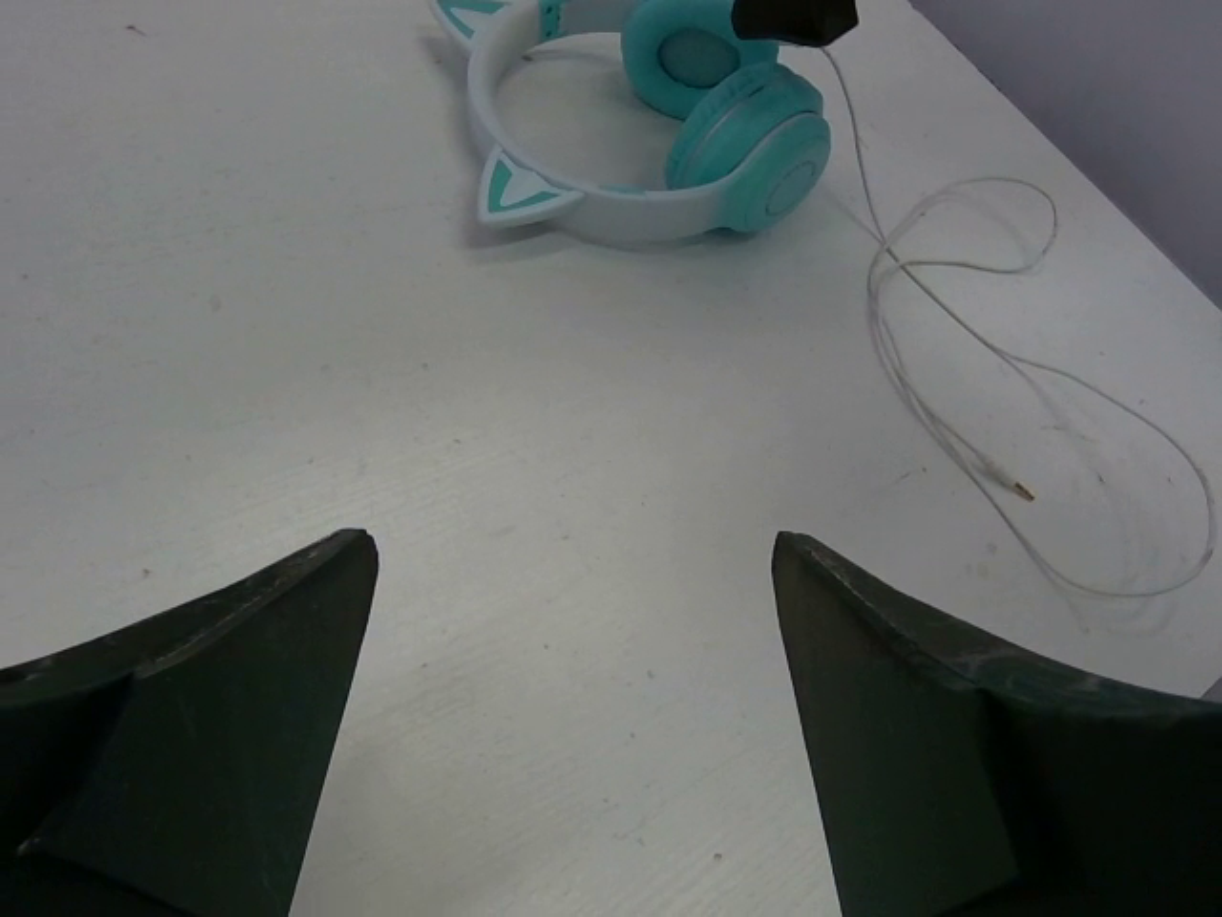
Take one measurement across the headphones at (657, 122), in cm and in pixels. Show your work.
Actual size ≈ 17.7 cm
Edges: (472, 122), (825, 122)
Size in the image = 825 − 472 = 353 px
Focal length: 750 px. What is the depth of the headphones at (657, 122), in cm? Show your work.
Distance = focal length × actual size / size in the image = 750 × 17.7 / 353 = 37.6 cm
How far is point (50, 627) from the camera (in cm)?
23.8
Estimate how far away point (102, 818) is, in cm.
7.1
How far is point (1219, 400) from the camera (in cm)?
47.0
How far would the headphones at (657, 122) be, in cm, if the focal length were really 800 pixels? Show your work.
Distance = focal length × actual size / size in the image = 800 × 17.7 / 353 = 40.1 cm
